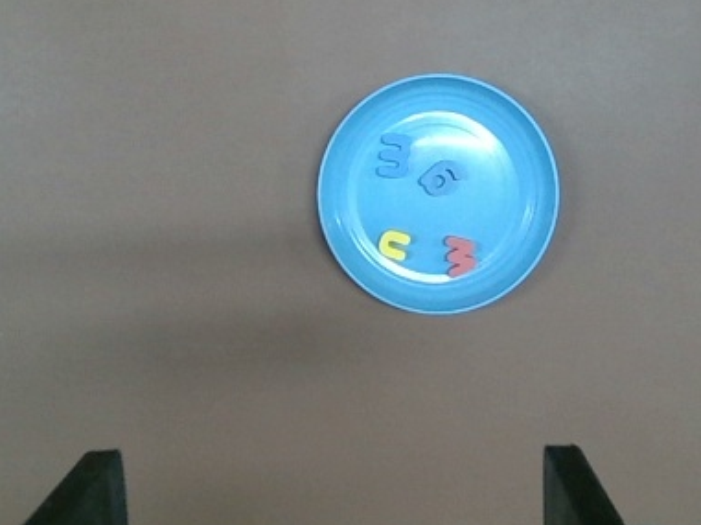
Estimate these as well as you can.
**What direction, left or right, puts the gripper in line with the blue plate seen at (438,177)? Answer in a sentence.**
To center on the blue plate seen at (438,177), the arm must translate right.

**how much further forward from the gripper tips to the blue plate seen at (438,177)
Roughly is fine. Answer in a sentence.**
In the gripper's forward direction, the gap from the tips to the blue plate seen at (438,177) measures 44 centimetres.

